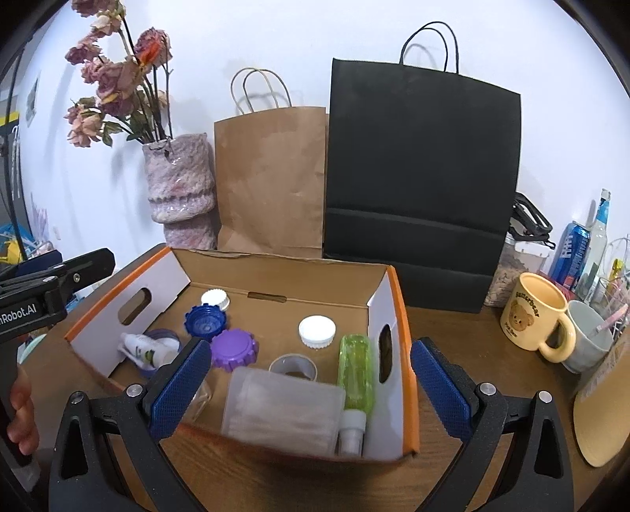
Is the white spray bottle at (144, 353) more in the foreground than the frosted plastic container at (284, 410)?
[A] Yes
[B] No
Answer: B
How far back from the lens is the spot at pixel (208, 208)?
[A] 87.6 cm
[B] 58.5 cm
[C] 26.1 cm
[D] 39.1 cm
Answer: D
In terms of distance to the camera, which is greater: the green bottle at (355, 372) or the black paper bag at (421, 185)?
[A] the black paper bag
[B] the green bottle
Answer: A
Please report the distance between the lens and the purple lid at (233, 349).
[A] 11.6 cm
[B] 5.8 cm
[C] 23.2 cm
Answer: C
Using depth, how far is the green bottle at (355, 372) from the white spray bottle at (144, 353)?
[A] 43.2 cm
[B] 4.7 cm
[C] 20.6 cm
[D] 9.8 cm
Answer: C
Say the depth of the white cap at (215, 299).
[A] 30.4 cm
[B] 15.2 cm
[C] 7.6 cm
Answer: A
